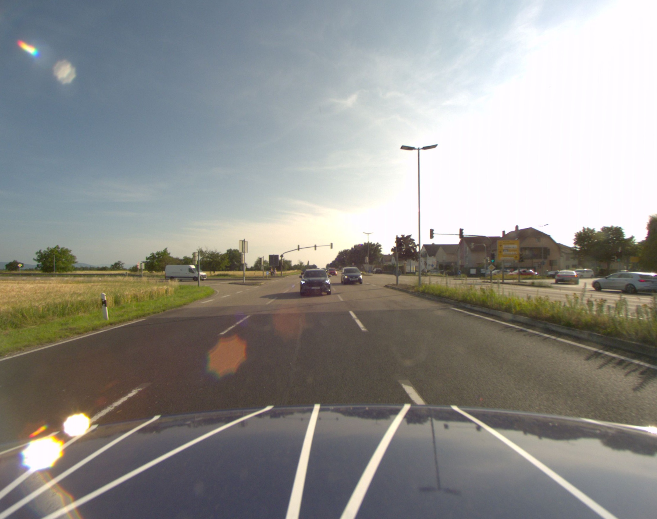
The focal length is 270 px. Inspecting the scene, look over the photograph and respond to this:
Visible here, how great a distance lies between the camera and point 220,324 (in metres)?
8.37

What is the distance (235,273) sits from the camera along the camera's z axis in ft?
209

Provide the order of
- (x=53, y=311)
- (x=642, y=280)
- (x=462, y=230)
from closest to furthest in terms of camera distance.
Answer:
(x=53, y=311), (x=642, y=280), (x=462, y=230)

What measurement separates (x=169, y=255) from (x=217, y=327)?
70017mm

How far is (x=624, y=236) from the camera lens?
61.5m

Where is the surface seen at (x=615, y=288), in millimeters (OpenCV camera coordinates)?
(19740, 2058, 19190)

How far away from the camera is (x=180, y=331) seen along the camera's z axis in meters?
7.49

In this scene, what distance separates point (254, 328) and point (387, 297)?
8.88 metres

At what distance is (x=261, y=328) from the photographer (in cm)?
760

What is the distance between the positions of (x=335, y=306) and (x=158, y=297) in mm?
12146

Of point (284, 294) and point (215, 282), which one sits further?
point (215, 282)

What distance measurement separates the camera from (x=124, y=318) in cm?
989

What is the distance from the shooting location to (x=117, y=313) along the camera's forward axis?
1145 cm

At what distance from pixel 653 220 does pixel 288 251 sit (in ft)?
158

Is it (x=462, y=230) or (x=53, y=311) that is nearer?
(x=53, y=311)

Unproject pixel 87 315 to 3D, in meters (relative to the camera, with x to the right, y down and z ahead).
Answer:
(-10.23, 2.39, 10.76)

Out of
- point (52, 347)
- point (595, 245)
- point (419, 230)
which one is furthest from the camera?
point (595, 245)

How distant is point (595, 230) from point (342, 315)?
77500 millimetres

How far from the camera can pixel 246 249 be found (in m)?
33.1

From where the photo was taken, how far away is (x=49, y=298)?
41.8ft

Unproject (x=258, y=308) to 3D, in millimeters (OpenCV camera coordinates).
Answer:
(-3083, 2180, 11456)

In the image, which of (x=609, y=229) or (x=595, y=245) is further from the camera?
(x=609, y=229)

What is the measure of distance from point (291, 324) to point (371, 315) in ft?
9.19
